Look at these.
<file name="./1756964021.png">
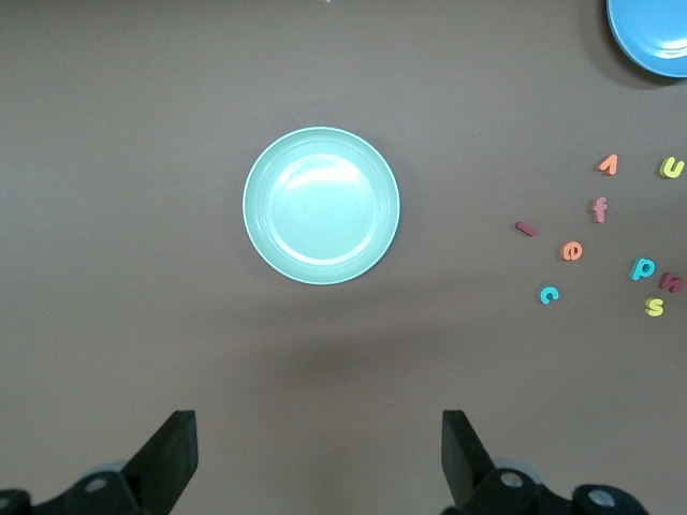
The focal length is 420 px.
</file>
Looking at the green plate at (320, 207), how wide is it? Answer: Maybe 19.9 centimetres.
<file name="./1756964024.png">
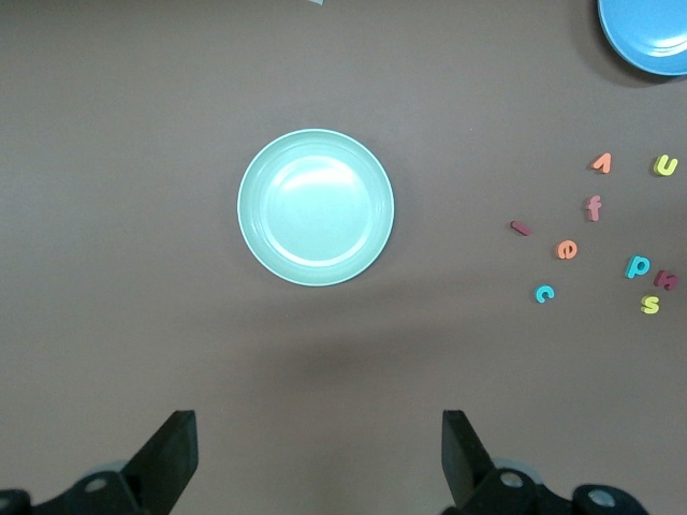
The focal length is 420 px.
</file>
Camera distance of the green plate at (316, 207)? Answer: It's 54.5 centimetres away.
